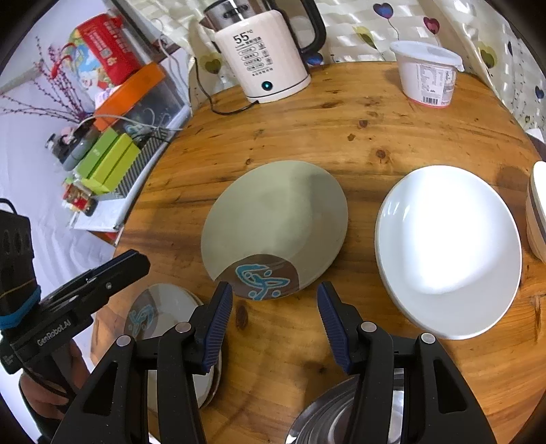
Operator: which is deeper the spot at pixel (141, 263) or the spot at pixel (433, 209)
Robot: spot at pixel (141, 263)
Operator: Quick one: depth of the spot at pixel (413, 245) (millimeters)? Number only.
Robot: 112
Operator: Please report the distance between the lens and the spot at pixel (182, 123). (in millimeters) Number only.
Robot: 555
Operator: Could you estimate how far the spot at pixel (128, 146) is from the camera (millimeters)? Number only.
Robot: 431
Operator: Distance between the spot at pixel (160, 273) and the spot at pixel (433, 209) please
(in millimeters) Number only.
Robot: 304
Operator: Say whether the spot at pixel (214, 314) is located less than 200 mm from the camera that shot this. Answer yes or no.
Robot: Yes.
